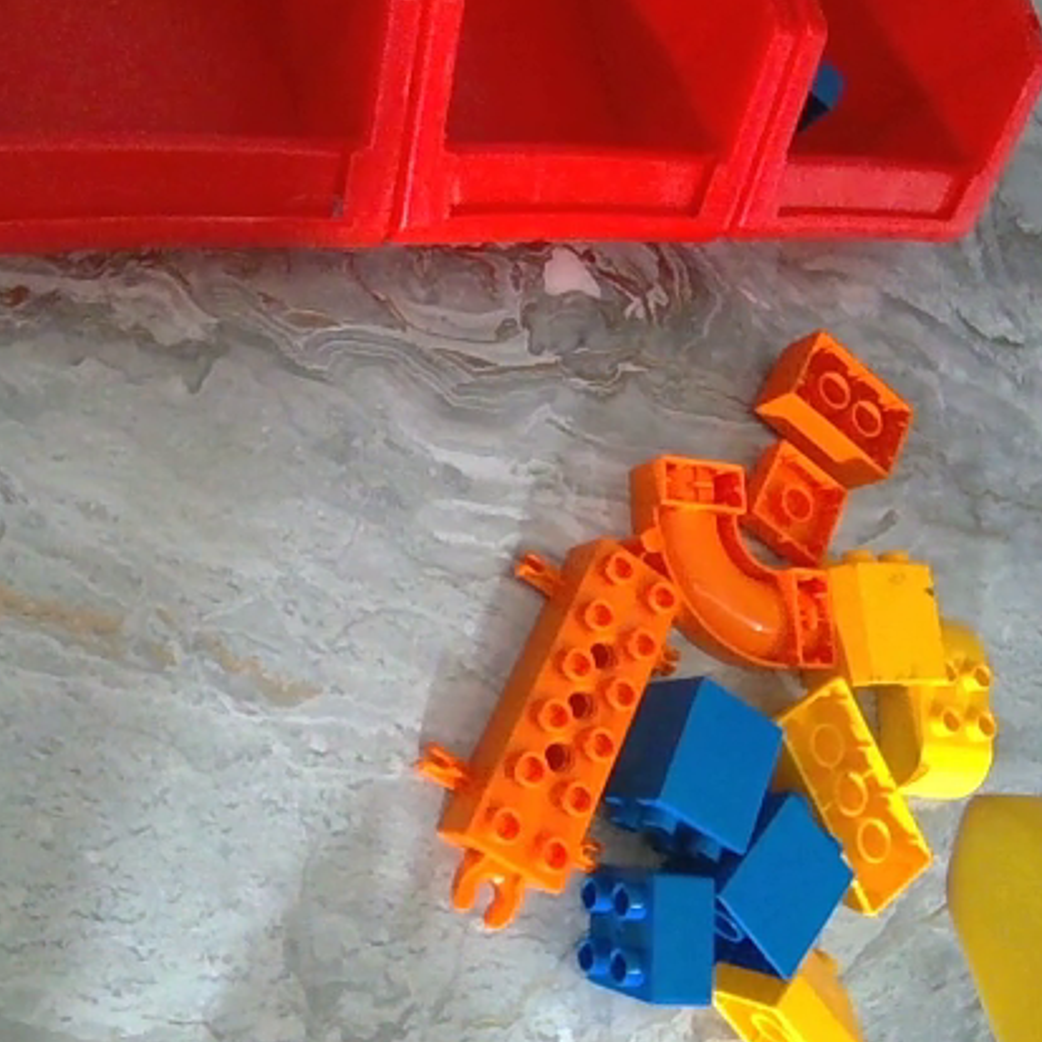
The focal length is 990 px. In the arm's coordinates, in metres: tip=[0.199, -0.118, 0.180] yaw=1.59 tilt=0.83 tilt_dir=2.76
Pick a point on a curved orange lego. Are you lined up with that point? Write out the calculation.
Curved orange lego: at (753, 611)
Where the gripper would land if lowered straight down: (175, 814)
Gap right in the picture ≈ 0.172 m
Gap up in the picture ≈ 0.061 m
Picture right, in the arm's axes = (cos(yaw), sin(yaw)) = (cos(1.59), sin(1.59)) = (-0.019, 1.000)
Picture up, in the arm's axes = (-sin(yaw), cos(yaw)) = (-1.000, -0.019)
Move = gap right × picture right + gap up × picture up = 0.172 × (-0.019, 1.000) + 0.061 × (-1.000, -0.019) = (-0.064, 0.171) m
Goal = tip + move = (0.199, -0.118) + (-0.064, 0.171) = (0.135, 0.053) m
Length of the move = √((-0.064)² + 0.171²) = 0.183 m
Lined up (within 0.02 m)? 0.183 ≥ 0.02, so no
